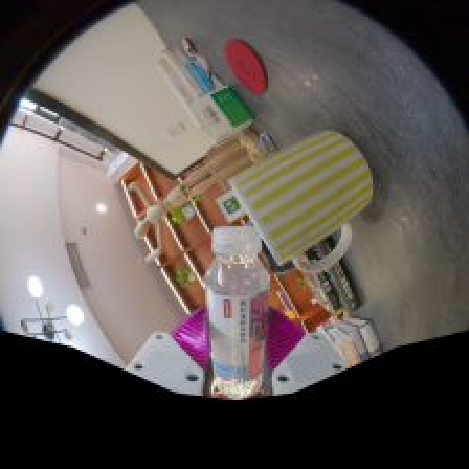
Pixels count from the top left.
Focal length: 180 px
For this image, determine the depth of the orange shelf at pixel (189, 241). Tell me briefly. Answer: Maybe 2475 millimeters.
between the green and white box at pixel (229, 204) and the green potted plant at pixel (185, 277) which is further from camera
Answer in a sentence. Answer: I'd go with the green potted plant.
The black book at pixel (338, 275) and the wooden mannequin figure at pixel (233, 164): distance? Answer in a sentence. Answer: It comes to 276 millimeters.
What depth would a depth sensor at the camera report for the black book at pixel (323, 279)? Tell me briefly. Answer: 286 millimeters, roughly.
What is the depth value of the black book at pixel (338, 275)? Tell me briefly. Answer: 246 millimeters.
